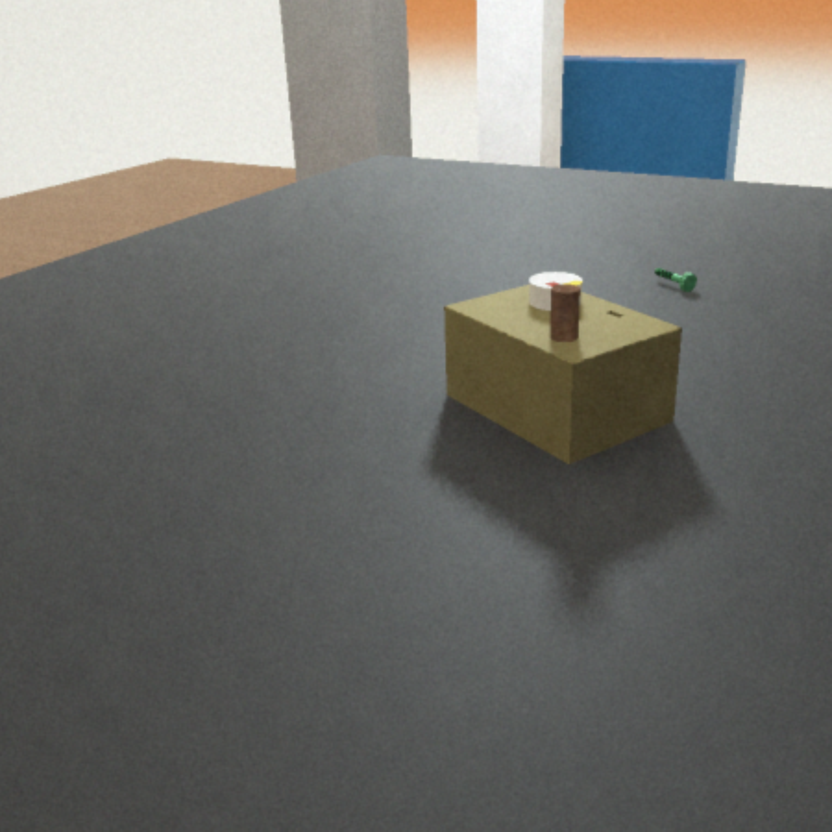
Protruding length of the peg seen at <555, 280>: 0.013 m
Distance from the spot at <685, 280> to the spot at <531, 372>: 0.269 m
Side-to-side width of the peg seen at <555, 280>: 0.029 m
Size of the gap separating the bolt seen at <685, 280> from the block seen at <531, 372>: 0.170 m
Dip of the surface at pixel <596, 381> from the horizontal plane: 90°
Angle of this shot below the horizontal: 26°
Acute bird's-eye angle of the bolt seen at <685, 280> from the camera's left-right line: 61°
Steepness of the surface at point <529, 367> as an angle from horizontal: 90°
